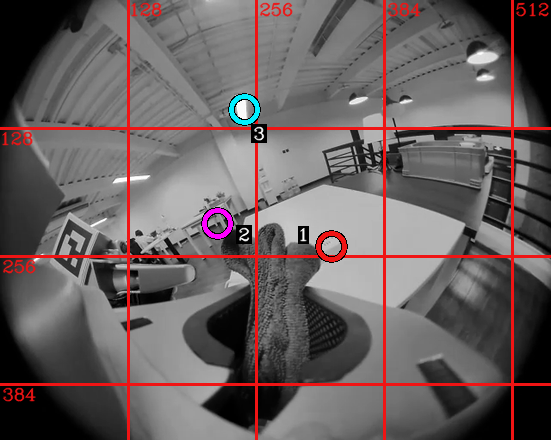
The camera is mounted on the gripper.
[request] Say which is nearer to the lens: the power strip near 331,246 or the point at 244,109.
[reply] power strip near 331,246
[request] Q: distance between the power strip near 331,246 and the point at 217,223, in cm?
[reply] 420.7
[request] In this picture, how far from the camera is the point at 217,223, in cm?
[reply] 395.4
